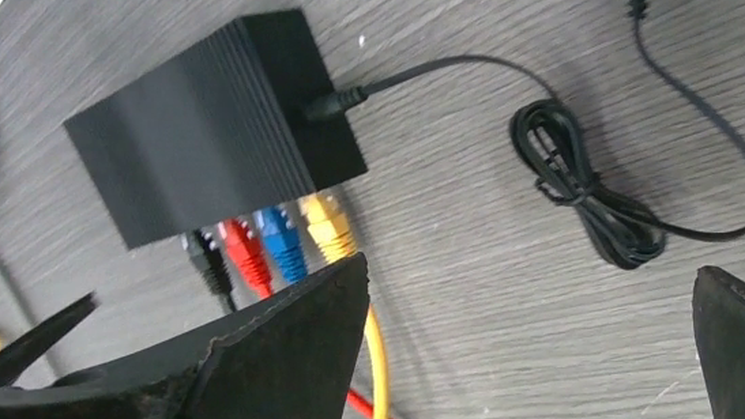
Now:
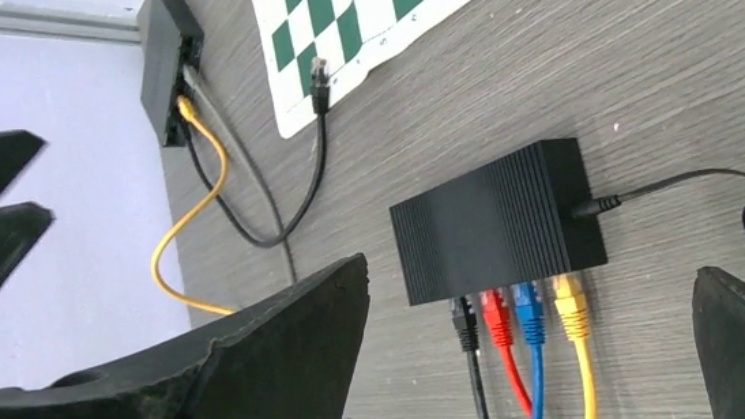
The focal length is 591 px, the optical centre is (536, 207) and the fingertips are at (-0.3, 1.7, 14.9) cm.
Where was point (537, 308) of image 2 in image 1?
[289, 236]
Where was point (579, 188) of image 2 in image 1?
[313, 83]
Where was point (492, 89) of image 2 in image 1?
out of view
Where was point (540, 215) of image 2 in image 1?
[262, 121]
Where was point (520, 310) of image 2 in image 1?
[269, 241]
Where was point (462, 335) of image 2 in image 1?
[207, 275]
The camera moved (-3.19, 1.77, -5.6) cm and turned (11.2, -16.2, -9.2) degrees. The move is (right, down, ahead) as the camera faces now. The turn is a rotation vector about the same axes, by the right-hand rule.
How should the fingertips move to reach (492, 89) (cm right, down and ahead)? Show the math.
Match in image 1: out of view, so can't triangulate
Depth by eye ≈ 34.0 cm
Right of the camera = (x − centre x) × depth ÷ focal length = (492 − 536) × 34.0 ÷ 591 = -2.5 cm
Down from the camera = (y − centre y) × depth ÷ focal length = (89 − 207) × 34.0 ÷ 591 = -6.8 cm
Offset = (right, down, depth) − fingertips = (-2.5, -6.8, 34.0) − (-0.3, 1.7, 14.9) = (-2.2, -8.5, 19.1) cm
Would the fingertips close on that exact spot? no
